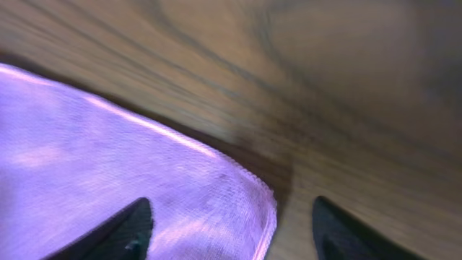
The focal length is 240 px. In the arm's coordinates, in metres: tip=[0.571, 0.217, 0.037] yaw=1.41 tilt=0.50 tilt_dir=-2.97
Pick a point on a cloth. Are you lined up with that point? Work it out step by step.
Cloth: at (90, 157)
Where the gripper would land: (241, 191)
Gap right in the picture: about -0.103 m
Gap up in the picture: about 0.017 m
Picture right, in the arm's axes = (cos(yaw), sin(yaw)) = (cos(1.41), sin(1.41)) = (0.160, 0.987)
Picture up, in the arm's axes = (-sin(yaw), cos(yaw)) = (-0.987, 0.160)
Move = gap right * picture right + gap up * picture up = -0.103 * (0.160, 0.987) + 0.017 * (-0.987, 0.160) = (-0.033, -0.099) m
New position = tip + move = (0.571, 0.217) + (-0.033, -0.099) = (0.538, 0.118) m
Distance to move = sqrt((-0.033)^2 + (-0.099)^2) = 0.104 m
Lined up (within 0.02 m)? 0.104 >= 0.02, so no
